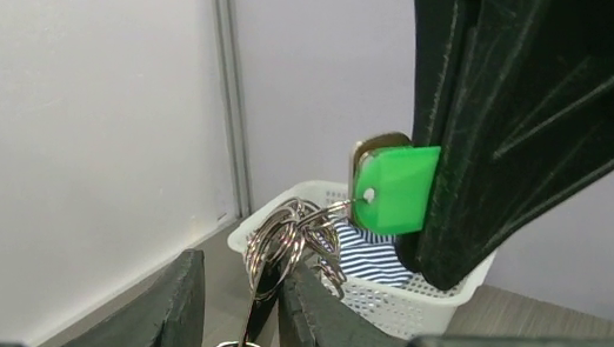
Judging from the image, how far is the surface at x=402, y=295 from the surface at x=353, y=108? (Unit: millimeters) 361 mm.
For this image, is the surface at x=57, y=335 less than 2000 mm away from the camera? Yes.
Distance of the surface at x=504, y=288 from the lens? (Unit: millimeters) 825 mm.
